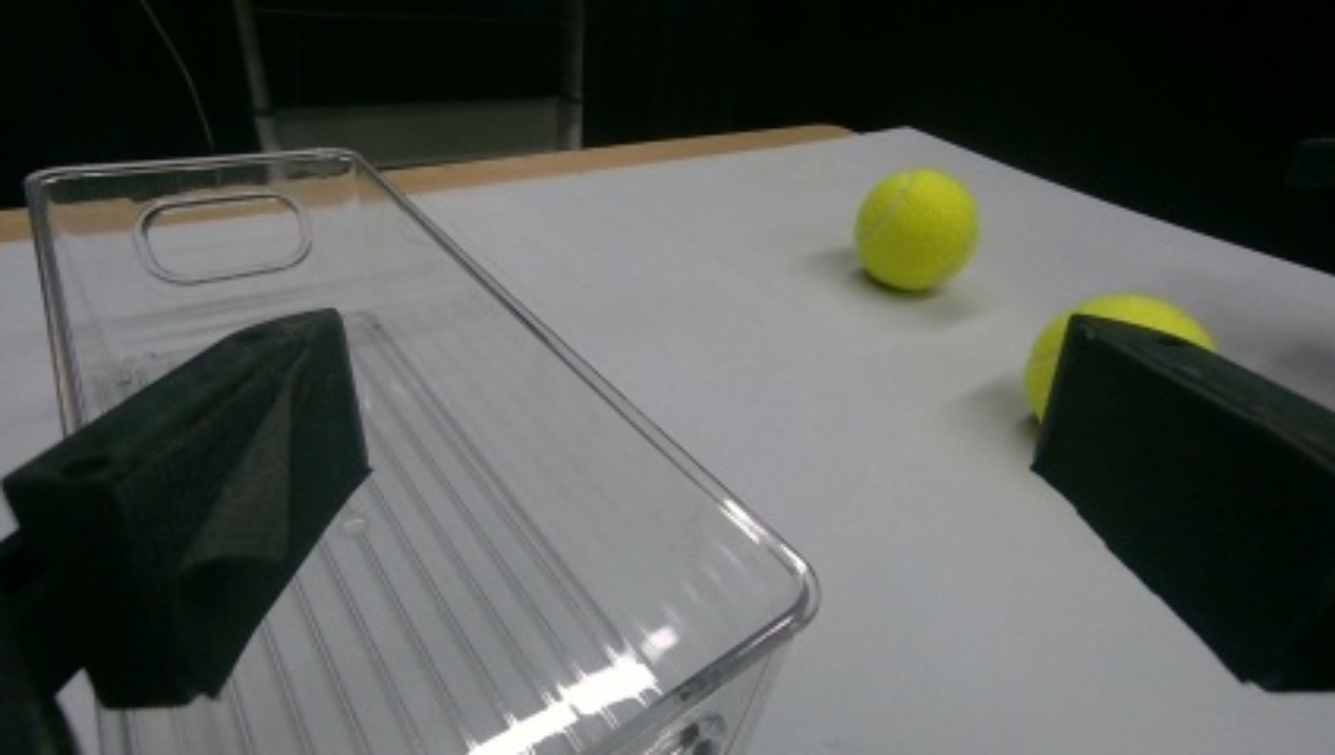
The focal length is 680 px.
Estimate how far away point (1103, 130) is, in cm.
81.3
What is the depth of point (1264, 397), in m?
0.066
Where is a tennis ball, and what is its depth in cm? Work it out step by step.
Location: (914, 234)
Opposite edges: (857, 229), (977, 229)
Span in the image = 977 - 857 = 120 px
True span ≈ 6.2 cm
Distance = focal length · true span / span in the image = 680 · 6.2 / 120 = 35.1 cm
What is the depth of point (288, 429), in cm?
7.2
